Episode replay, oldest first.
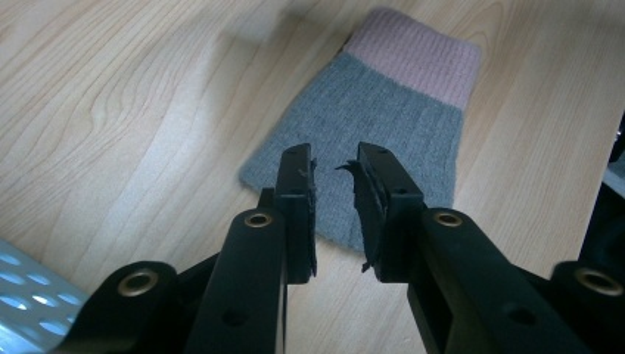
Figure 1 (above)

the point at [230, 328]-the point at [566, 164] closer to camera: the point at [230, 328]
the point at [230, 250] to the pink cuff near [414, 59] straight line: 20 centimeters
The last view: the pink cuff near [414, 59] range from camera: 22 centimeters
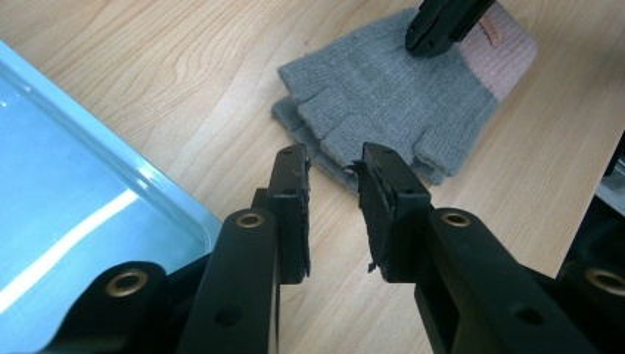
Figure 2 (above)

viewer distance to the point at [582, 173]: 24 centimeters
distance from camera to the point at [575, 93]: 26 centimeters
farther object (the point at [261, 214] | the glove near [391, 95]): the glove near [391, 95]
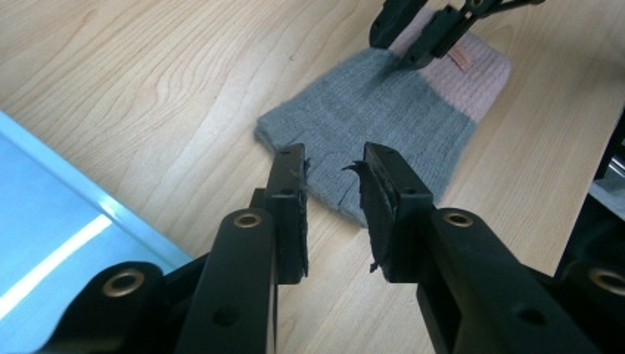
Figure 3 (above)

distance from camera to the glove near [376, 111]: 21 centimeters
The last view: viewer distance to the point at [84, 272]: 17 centimeters
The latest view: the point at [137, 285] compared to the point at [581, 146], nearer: the point at [137, 285]
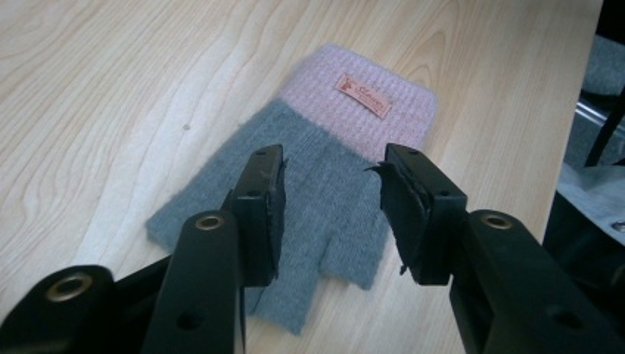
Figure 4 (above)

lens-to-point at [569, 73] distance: 25 centimeters
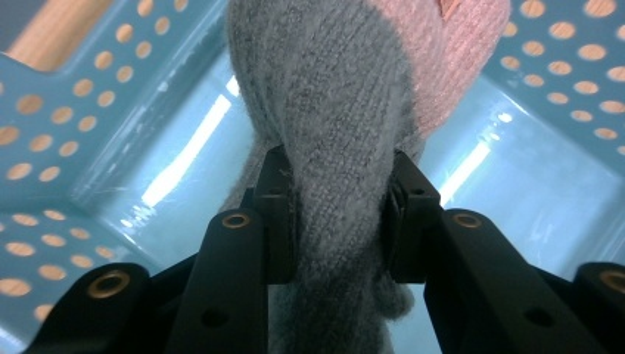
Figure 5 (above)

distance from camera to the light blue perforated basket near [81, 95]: 14 centimeters
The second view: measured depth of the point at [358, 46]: 19 centimeters
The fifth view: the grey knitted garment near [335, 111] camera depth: 8 centimeters
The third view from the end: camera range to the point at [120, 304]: 5 centimeters
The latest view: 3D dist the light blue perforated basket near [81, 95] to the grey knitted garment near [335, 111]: 13 centimeters
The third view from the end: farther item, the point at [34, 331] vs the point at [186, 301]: the point at [34, 331]
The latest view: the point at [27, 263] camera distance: 12 centimeters
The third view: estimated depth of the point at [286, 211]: 8 centimeters
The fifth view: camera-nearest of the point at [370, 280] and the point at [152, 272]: the point at [370, 280]
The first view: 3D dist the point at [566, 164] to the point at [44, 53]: 33 centimeters
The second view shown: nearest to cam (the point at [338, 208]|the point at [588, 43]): the point at [338, 208]
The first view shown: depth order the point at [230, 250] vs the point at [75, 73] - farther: the point at [75, 73]
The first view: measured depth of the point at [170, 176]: 17 centimeters
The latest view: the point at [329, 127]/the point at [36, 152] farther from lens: the point at [36, 152]
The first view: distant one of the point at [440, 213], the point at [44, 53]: the point at [44, 53]
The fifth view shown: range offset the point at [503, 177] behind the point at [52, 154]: 3 centimeters
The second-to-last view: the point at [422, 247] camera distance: 8 centimeters
